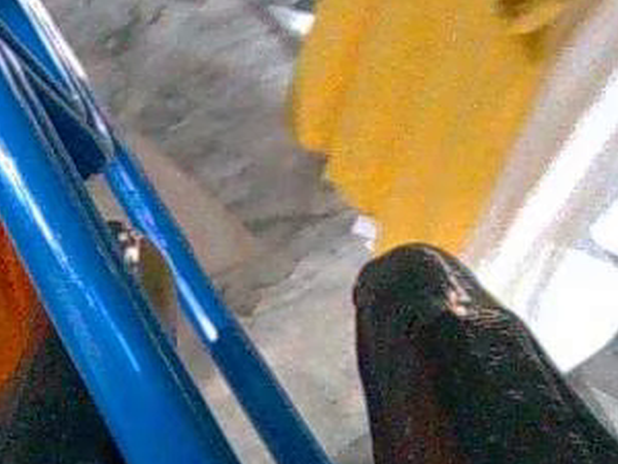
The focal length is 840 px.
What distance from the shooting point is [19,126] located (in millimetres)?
69

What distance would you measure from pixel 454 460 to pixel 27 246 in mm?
38

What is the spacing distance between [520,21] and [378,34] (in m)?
0.21

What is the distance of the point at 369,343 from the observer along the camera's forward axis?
92 millimetres

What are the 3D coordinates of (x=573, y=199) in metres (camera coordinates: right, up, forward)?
(0.243, 0.030, 0.812)

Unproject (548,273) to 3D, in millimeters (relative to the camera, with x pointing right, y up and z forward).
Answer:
(233, -42, 855)

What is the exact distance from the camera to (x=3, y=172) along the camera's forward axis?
67mm

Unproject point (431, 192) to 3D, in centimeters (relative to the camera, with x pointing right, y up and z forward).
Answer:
(13.2, 4.2, 93.9)

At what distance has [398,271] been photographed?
9.5cm

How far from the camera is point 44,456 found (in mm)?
62

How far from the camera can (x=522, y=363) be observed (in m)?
0.07

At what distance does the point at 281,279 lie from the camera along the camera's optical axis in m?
1.15

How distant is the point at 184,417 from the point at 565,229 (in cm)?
80.2

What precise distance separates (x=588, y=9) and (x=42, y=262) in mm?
773

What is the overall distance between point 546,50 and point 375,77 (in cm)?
23.8

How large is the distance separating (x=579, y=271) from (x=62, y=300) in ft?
2.69

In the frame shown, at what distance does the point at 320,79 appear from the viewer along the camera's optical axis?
1.09 metres

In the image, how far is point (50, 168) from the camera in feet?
0.23
